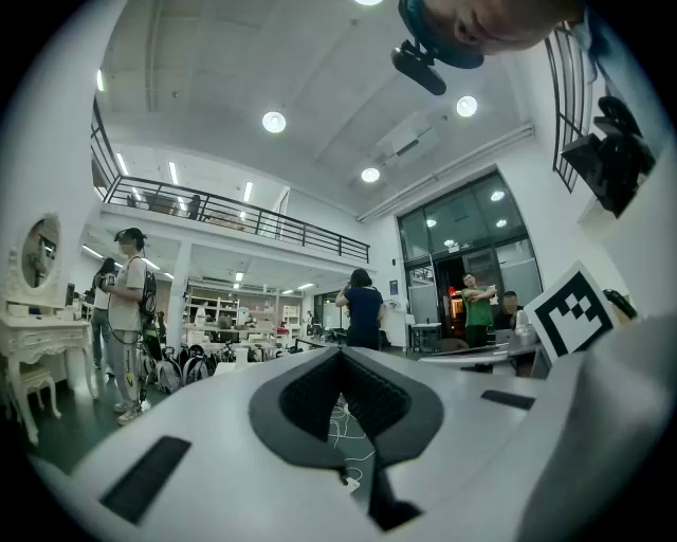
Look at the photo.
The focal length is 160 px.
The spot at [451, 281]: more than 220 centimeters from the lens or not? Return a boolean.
true
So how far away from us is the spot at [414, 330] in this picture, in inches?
159.6 inches
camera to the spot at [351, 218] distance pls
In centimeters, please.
569.1 centimeters
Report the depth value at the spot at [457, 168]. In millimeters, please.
3352 millimeters
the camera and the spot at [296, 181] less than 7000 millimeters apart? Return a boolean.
true
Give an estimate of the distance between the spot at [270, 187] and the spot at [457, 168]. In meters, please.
5.961 meters
